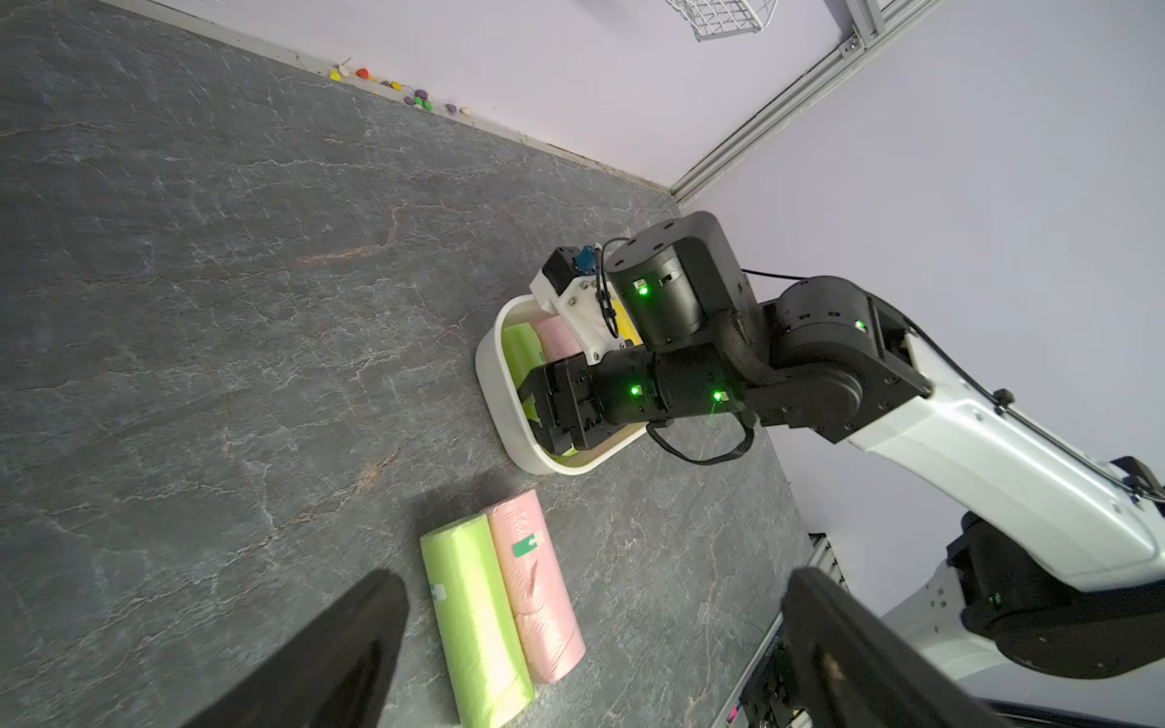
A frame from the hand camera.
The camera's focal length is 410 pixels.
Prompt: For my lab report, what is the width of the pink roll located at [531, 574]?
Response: 4.6 cm wide.

